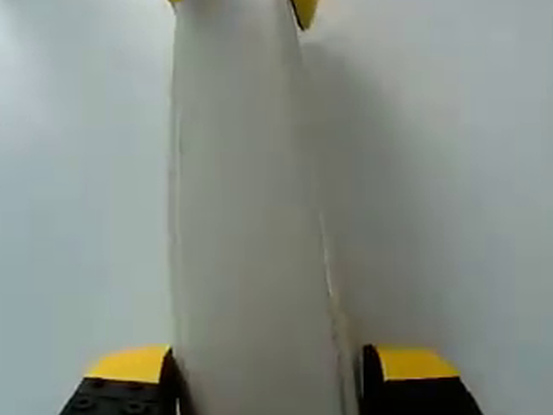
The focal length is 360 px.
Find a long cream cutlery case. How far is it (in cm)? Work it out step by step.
Position in the image: (255, 233)
Edges: (170, 255), (322, 234)
Apparent span = √((322 - 170)² + (255 - 234)²) = 153 px
Actual span ≈ 4.7 cm
Depth = focal length · actual span / apparent span = 360 · 4.7 / 153 = 11.1 cm
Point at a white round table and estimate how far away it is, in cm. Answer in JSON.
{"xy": [519, 163], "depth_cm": 14.1}
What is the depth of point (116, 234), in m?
0.16
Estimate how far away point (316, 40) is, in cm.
18.4
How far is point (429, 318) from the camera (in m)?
0.12
